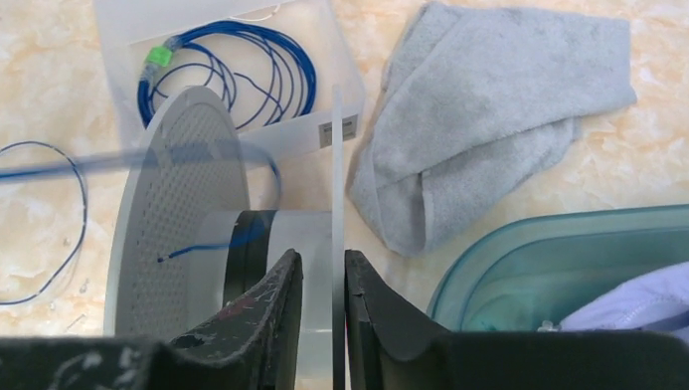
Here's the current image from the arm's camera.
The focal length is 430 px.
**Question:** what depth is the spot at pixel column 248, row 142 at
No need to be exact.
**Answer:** about 30 centimetres

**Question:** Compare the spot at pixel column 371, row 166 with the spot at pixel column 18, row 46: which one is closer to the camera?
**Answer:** the spot at pixel column 371, row 166

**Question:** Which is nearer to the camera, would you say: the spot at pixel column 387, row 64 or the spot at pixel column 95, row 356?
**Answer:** the spot at pixel column 95, row 356

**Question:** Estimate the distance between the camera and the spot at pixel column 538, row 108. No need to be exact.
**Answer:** about 31 centimetres

